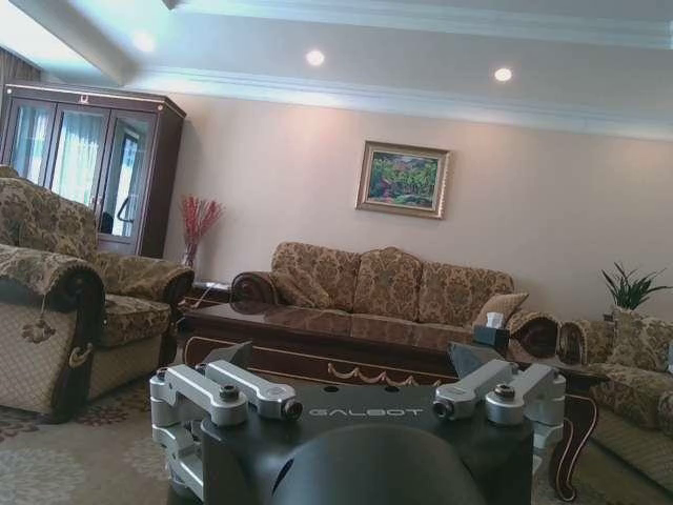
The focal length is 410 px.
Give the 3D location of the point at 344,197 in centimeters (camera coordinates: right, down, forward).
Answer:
(12.1, -53.9, 383.9)

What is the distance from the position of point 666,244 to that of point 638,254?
0.24 metres

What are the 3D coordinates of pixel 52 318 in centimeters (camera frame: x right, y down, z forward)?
(-108.3, 24.5, 158.3)

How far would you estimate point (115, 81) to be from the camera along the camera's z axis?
4.01m

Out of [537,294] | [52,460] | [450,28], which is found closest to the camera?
[52,460]

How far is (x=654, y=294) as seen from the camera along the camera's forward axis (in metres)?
3.50

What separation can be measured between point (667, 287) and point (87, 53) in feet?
17.50

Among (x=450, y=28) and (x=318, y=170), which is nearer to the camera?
(x=450, y=28)

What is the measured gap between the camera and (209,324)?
5.580 ft

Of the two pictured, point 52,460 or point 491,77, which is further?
point 491,77

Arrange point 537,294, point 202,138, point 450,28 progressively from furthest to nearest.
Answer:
1. point 202,138
2. point 537,294
3. point 450,28

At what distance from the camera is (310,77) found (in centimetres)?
384.8

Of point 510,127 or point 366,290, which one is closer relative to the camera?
point 366,290

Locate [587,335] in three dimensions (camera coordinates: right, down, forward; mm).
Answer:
(1506, 470, 2402)

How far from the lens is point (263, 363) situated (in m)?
1.69

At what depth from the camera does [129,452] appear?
4.873ft

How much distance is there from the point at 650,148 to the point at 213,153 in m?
3.98

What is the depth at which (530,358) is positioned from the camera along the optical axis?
1.66m

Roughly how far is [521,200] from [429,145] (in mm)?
958

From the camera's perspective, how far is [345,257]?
11.631 ft

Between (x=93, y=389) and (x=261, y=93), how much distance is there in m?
3.07

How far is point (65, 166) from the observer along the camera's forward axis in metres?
3.71

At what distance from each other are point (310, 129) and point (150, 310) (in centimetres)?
244.6
